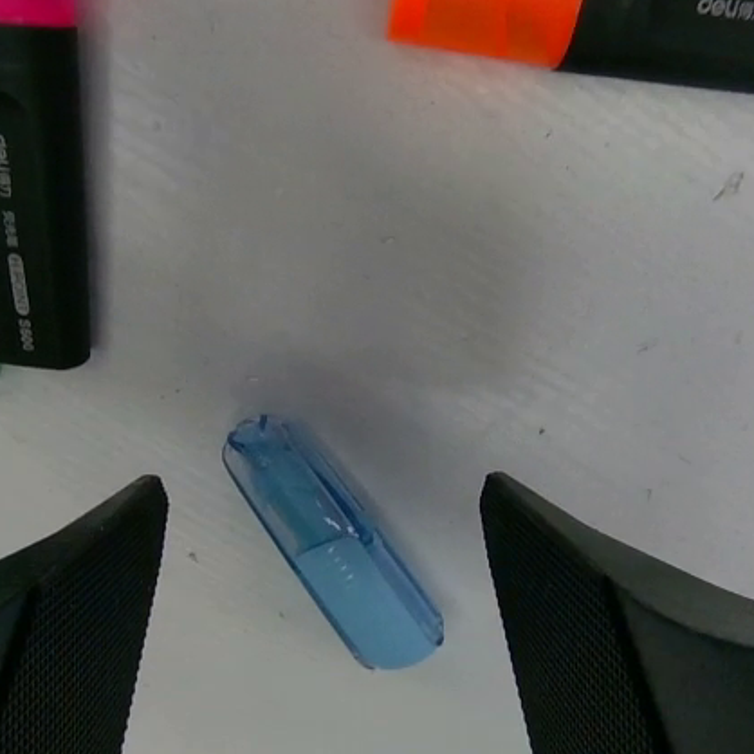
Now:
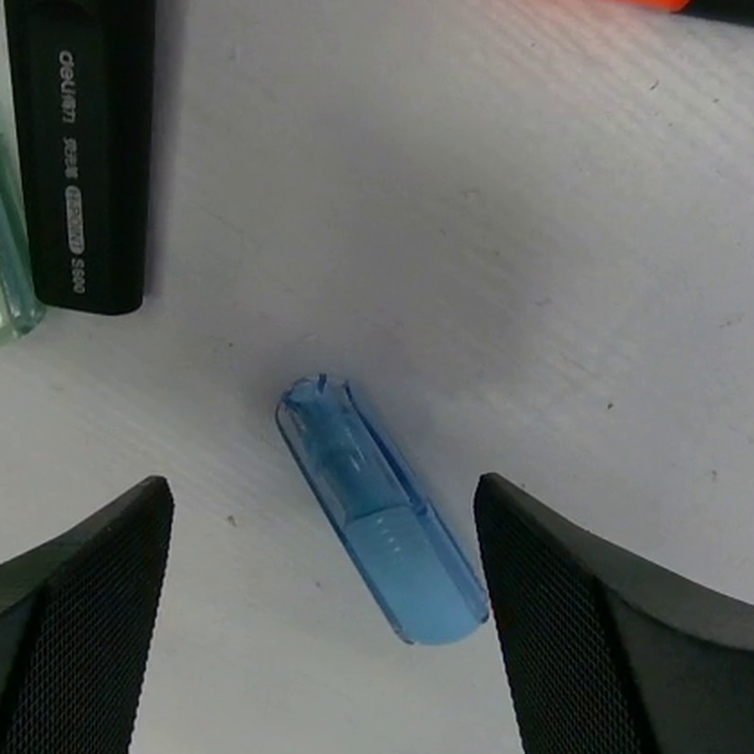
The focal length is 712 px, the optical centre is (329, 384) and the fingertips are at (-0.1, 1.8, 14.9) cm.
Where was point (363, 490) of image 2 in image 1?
[310, 522]
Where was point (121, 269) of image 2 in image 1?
[67, 326]
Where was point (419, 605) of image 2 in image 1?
[376, 630]
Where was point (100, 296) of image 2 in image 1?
[48, 353]
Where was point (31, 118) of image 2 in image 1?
out of view
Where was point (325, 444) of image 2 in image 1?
[271, 481]
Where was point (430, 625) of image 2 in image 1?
[388, 649]
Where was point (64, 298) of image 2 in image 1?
[14, 356]
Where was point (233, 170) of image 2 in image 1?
[166, 230]
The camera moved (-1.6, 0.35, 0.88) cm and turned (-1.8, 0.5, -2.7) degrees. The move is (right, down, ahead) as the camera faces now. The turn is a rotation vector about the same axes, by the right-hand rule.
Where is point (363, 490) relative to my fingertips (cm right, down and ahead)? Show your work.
Same point in image 1: (310, 522)
Lens distortion: small
Without the rotation = (310, 522) rotated by (1.8, -0.5, 2.7) degrees = (298, 498)
Disparity in x = 298 - 363 = -65 px
Pixels from centre = 298 - 329 = -31 px
Depth = (focal length × move right - pixels from centre × move ahead) / disparity = (712 × (-1.6) - (-31) × 0.88) / (-65) = (-1139.2 - (-27.28)) / (-65) = -1111.92 / (-65) = 17.1 cm
Right of the camera = (x - centre x) × depth / focal length = (363 - 329) × 17.1 / 712 = 0.8 cm
Down from the camera = (y - centre y) × depth / focal length = (490 - 384) × 17.1 / 712 = 2.5 cm
From the fingertips = (right, down, depth) - fingertips = (0.8, 2.5, 17.1) - (-0.1, 1.8, 14.9) = (0.9, 0.7, 2.2) cm
If I closed now, would that point be between the fingertips? no
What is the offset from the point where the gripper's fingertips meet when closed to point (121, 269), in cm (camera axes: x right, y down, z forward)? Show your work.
Same point in image 1: (67, 326)
Lens distortion: small
Without the rotation = (67, 326) rotated by (1.8, -0.5, 2.7) degrees = (63, 291)
Disparity in x = 63 - 121 = -58 px
Pixels from centre = 63 - 329 = -266 px
Depth = (focal length × move right - pixels from centre × move ahead) / disparity = (712 × (-1.6) - (-266) × 0.88) / (-58) = (-1139.2 - (-234.08)) / (-58) = -905.12 / (-58) = 15.6 cm
Right of the camera = (x - centre x) × depth / focal length = (121 - 329) × 15.6 / 712 = -4.6 cm
Down from the camera = (y - centre y) × depth / focal length = (269 - 384) × 15.6 / 712 = -2.5 cm
From the fingertips = (right, down, depth) - fingertips = (-4.6, -2.5, 15.6) - (-0.1, 1.8, 14.9) = (-4.5, -4.3, 0.7) cm
If I closed now, would that point be between the fingertips? no
